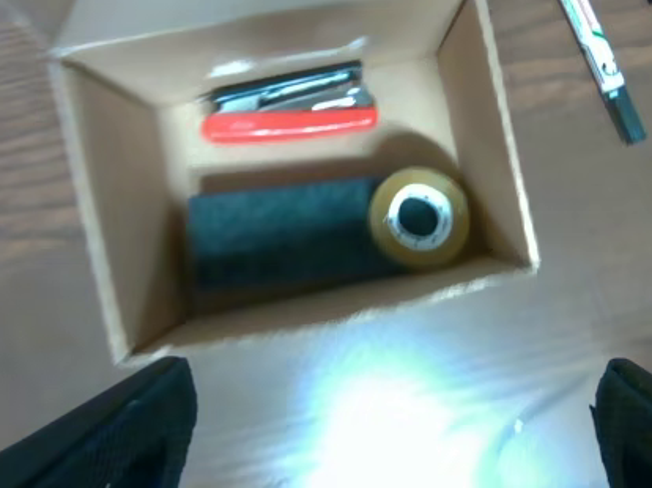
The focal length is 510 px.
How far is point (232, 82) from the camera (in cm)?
30.2
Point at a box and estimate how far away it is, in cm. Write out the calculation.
Pixel: (175, 10)
Opposite edges: (66, 144), (501, 79)
Span in pixels = sqrt((501 - 66)**2 + (144 - 79)**2) = 440 px
True span ~ 19.1 cm
Distance = focal length * true span / span in pixels = 510 * 19.1 / 440 = 22.1 cm
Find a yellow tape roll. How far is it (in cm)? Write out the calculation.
Pixel: (421, 222)
Opposite edges: (369, 218), (468, 218)
Span in pixels = 468 - 369 = 99 px
True span ~ 5.6 cm
Distance = focal length * true span / span in pixels = 510 * 5.6 / 99 = 28.8 cm
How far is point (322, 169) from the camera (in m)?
0.322
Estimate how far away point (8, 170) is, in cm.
30.9
